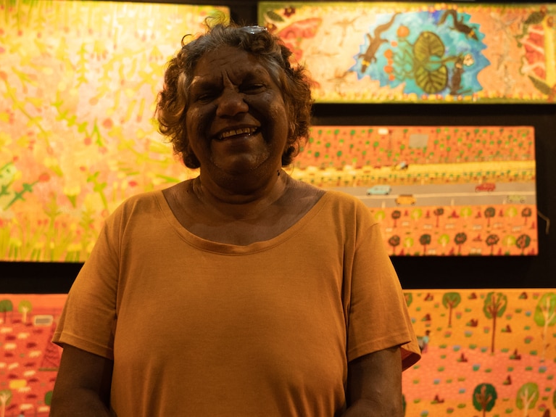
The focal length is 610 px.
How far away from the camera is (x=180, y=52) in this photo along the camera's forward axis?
1063 millimetres

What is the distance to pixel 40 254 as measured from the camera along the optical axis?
1.66 metres

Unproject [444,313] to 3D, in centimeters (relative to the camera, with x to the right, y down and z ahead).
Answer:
(46, 29, 169)

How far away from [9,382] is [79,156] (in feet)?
2.05

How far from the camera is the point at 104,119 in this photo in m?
1.69

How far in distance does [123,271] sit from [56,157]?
0.83 metres

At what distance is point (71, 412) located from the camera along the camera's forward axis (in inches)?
35.3

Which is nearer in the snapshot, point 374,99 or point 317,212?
point 317,212

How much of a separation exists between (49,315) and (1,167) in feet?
1.37

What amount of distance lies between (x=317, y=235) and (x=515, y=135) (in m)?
1.02

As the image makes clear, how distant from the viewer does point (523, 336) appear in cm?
168

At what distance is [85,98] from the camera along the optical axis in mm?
1696

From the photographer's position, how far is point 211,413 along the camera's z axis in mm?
865

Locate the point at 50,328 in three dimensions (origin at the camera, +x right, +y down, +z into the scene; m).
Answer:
(-0.61, 0.32, 1.65)

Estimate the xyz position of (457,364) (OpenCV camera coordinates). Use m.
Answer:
(0.49, 0.42, 1.67)

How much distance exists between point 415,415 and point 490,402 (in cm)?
21

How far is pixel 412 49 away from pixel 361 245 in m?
0.96

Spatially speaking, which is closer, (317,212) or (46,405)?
(317,212)

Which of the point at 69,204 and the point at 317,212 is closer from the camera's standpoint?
the point at 317,212

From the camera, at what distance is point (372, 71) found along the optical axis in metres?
1.73

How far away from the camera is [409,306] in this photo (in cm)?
169
